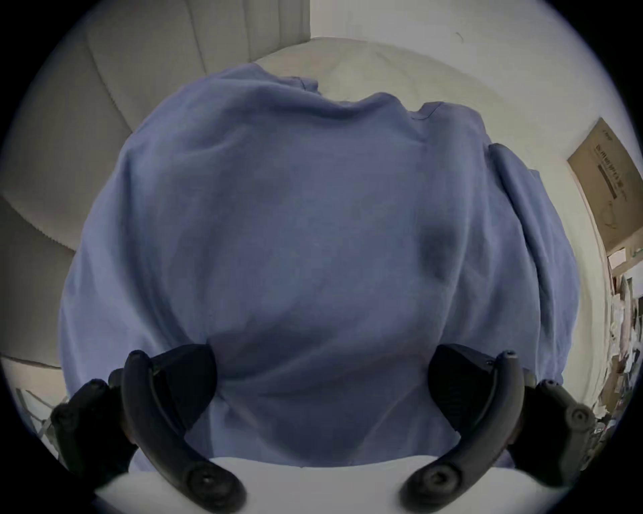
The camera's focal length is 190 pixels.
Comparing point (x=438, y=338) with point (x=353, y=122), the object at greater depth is point (x=353, y=122).
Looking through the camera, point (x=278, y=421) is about 0.07 metres away.
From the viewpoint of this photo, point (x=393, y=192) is 0.11 metres away.
